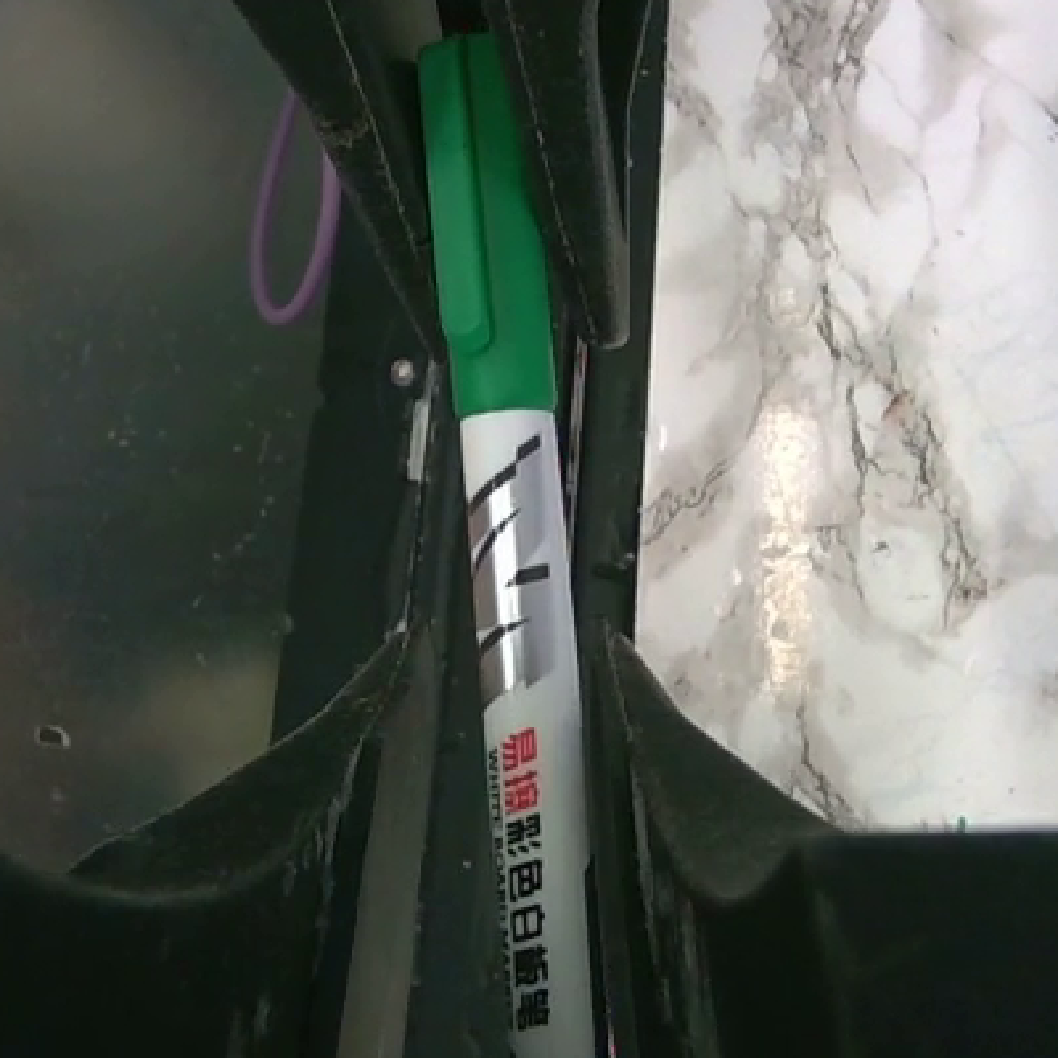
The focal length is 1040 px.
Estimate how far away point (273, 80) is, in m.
0.537
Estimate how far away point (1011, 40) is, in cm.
36.5
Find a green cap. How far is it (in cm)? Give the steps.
Location: (490, 276)
Edges: (466, 39), (505, 407)
Span in pixels = sqrt((505 - 466)^2 + (407 - 39)^2) = 370 px
Real span: about 3.8 cm
Depth = focal length * real span / span in pixels = 1040 * 3.8 / 370 = 10.7 cm
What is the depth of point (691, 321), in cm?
39.6
